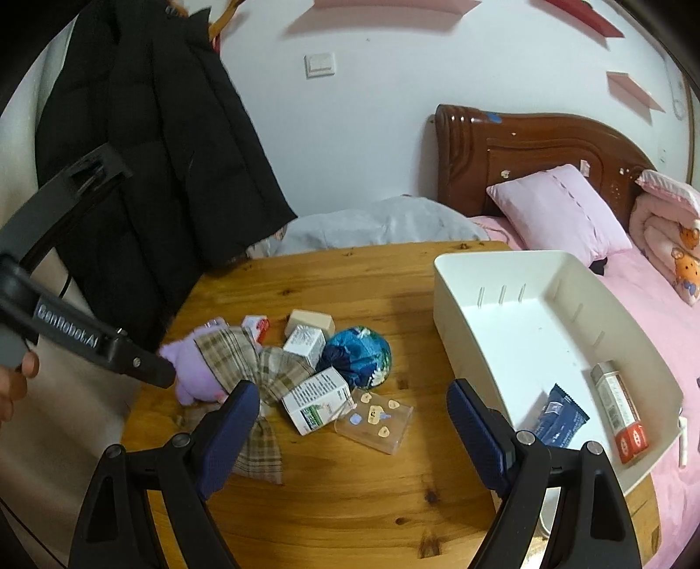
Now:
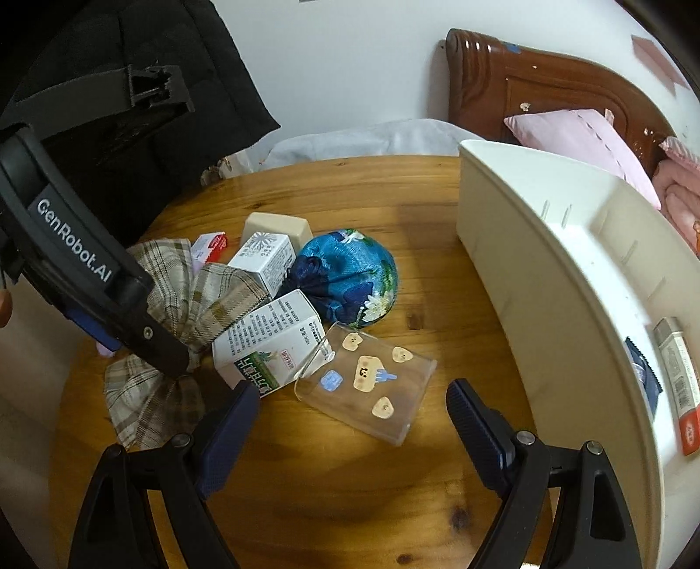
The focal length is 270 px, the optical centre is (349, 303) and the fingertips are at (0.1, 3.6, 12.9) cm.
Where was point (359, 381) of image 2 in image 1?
[370, 419]
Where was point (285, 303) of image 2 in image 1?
[326, 376]
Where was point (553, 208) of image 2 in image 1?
[509, 290]
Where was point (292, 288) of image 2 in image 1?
[327, 366]
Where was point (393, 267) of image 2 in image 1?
[388, 352]
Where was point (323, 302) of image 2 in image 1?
[347, 374]
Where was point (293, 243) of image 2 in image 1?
[324, 334]
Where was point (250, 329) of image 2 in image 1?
[306, 391]
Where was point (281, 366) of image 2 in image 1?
[325, 412]
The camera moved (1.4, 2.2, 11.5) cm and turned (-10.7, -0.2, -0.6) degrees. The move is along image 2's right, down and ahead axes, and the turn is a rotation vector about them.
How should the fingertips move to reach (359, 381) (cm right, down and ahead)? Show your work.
Same point in image 1: (370, 419)
Lens distortion: too large to triangulate
Estimated depth: about 14.1 cm
Right of the camera = (x - centre x) * depth / focal length = (359 - 349) * 14.1 / 270 = 0.5 cm
Down from the camera = (y - centre y) * depth / focal length = (381 - 303) * 14.1 / 270 = 4.1 cm
Offset = (right, down, depth) - fingertips = (0.5, 4.1, 14.1) - (0.1, 3.6, 12.9) = (0.4, 0.5, 1.2) cm
Between the fingers? maybe
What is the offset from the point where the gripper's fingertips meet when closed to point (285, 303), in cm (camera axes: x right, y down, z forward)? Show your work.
Same point in image 1: (326, 376)
Lens distortion: small
With the camera's turn undone = (326, 376) rotated by (10.7, 0.2, 0.6) degrees = (327, 324)
Disparity in x = 327 - 285 = 42 px
Pixels from centre = 327 - 349 = -22 px
Depth = (focal length * move right - pixels from centre * move ahead) / disparity = (270 * 1.4 - (-22) * 11.5) / 42 = (378 - (-253)) / 42 = 631 / 42 = 15.0 cm
Right of the camera = (x - centre x) * depth / focal length = (285 - 349) * 15.0 / 270 = -3.6 cm
Down from the camera = (y - centre y) * depth / focal length = (303 - 303) * 15.0 / 270 = 0.0 cm
Offset = (right, down, depth) - fingertips = (-3.6, 0.0, 15.0) - (0.1, 3.6, 12.9) = (-3.7, -3.6, 2.1) cm
Between the fingers? no
